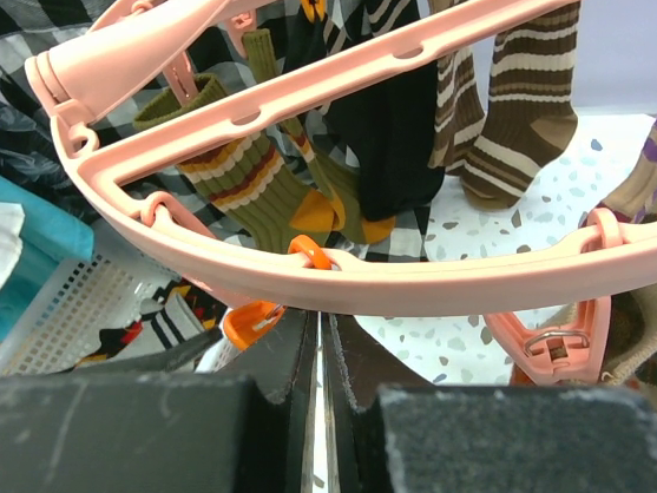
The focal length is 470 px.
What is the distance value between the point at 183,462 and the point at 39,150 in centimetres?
50.1

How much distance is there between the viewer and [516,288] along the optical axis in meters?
0.10

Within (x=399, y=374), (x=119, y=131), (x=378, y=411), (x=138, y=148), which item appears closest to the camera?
(x=378, y=411)

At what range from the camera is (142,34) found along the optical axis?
18.4 centimetres

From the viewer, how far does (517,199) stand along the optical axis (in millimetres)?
541

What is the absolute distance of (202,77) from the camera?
1.028 ft

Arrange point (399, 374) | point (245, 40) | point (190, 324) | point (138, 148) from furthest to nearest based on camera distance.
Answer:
1. point (190, 324)
2. point (245, 40)
3. point (138, 148)
4. point (399, 374)

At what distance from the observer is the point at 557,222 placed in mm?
552

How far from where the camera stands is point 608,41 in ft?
1.82

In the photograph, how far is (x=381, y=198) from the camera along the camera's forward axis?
1.756 feet

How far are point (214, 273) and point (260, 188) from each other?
27.4cm

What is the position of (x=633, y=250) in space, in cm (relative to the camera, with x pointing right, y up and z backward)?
(6.5, -0.1, -9.9)

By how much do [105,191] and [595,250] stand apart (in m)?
0.14

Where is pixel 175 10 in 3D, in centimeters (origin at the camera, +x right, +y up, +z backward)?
(-6.2, 9.6, -18.5)

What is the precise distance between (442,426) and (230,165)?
34.1 centimetres

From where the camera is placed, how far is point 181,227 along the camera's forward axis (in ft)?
0.43

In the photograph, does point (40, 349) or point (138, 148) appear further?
point (40, 349)

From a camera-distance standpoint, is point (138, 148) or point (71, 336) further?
point (71, 336)

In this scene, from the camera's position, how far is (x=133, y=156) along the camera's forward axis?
15.9cm

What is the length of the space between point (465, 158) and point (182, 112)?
0.33m

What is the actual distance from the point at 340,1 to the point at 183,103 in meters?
0.18

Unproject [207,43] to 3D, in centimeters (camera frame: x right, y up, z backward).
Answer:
(-11.8, 19.8, -44.4)

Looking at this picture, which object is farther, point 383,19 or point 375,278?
point 383,19
